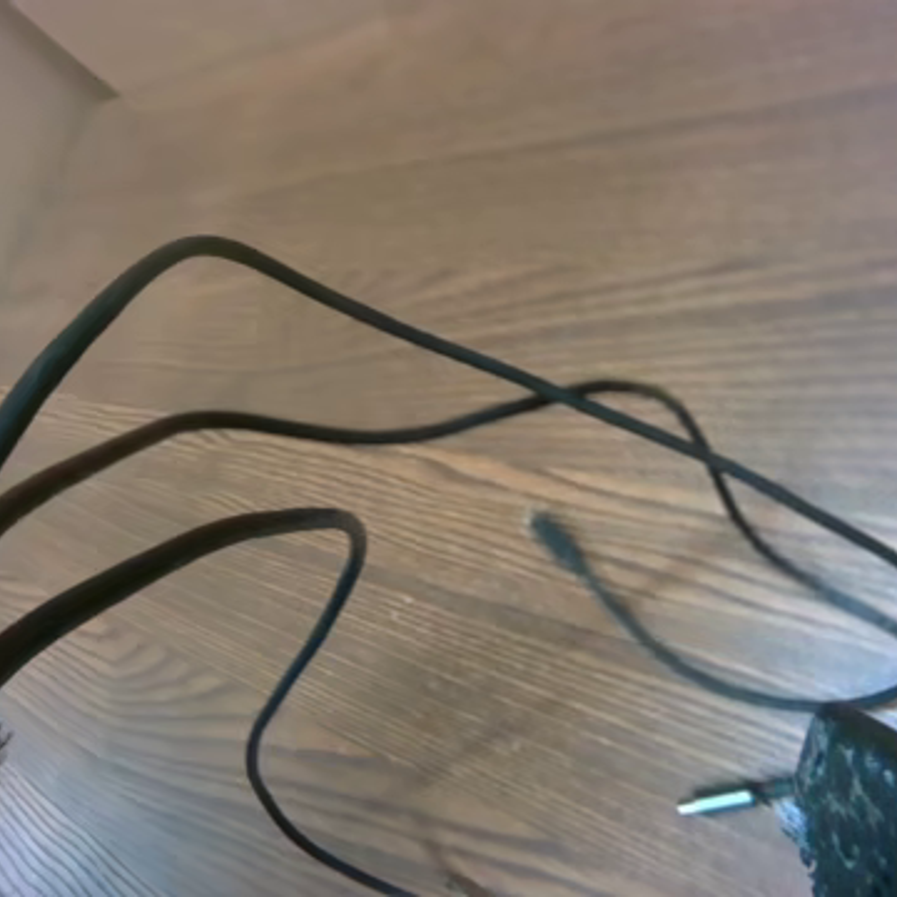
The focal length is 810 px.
What is the forward (approach-axis) distance from the jaw tips to the small metal plug located at (713,803)? Answer in a sentence.
The small metal plug located at (713,803) is 157mm ahead.

Before grasping, in my camera's picture, do I need to go up or down to point straight at the small metal plug located at (713,803)? Tell me briefly.
Should be down.

I need to line up with the small metal plug located at (713,803). How far sideways? Tell me briefly.
From here, 118mm to the right.

